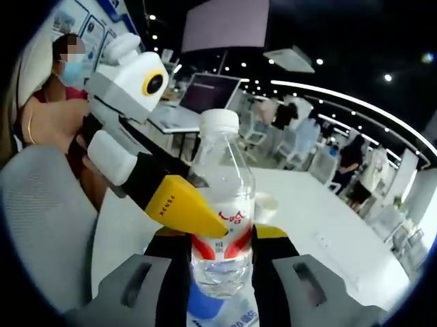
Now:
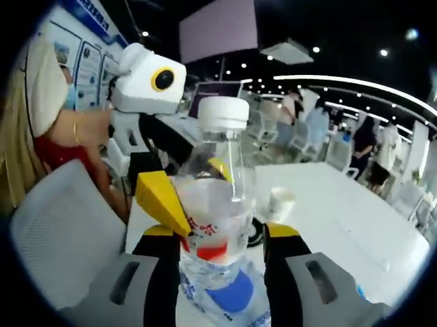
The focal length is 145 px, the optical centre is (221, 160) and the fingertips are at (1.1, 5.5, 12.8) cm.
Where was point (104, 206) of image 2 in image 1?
[83, 198]
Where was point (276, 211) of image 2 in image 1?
[256, 217]
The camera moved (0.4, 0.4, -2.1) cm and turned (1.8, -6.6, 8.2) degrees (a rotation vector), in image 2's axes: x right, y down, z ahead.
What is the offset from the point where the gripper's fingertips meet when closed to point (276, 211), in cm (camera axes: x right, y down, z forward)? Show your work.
Match in image 1: (256, 217)
Lens distortion: small
With the camera's turn undone = (256, 217) rotated by (-1.8, 6.6, -8.2) degrees = (283, 218)
Disparity in x = 283 - 276 = 7 px, too small to triangulate
Estimated depth ≈ 32.9 cm
Right of the camera ≈ 13.7 cm
Down from the camera ≈ 12.7 cm
Offset = (right, down, depth) - fingertips = (13.7, 12.7, 32.9) - (1.1, 5.5, 12.8) = (12.6, 7.2, 20.1) cm
Would the fingertips close on that exact spot? no
